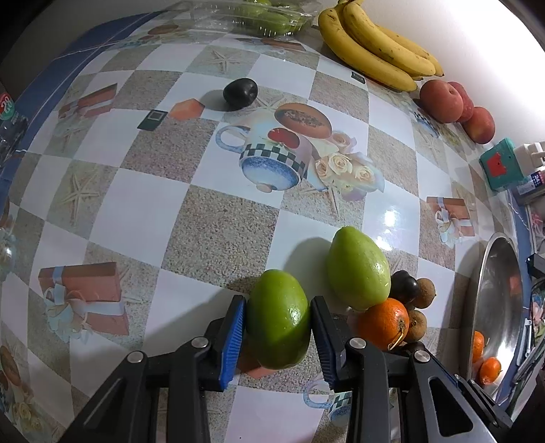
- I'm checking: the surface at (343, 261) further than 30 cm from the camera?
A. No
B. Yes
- A
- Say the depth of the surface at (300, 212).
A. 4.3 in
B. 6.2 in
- B
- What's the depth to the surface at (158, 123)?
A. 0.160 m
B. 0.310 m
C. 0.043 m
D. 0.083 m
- A
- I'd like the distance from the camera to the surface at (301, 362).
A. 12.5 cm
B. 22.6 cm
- A
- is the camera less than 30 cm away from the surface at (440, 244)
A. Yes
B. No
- A
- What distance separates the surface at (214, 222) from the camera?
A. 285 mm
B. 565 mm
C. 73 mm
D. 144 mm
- D
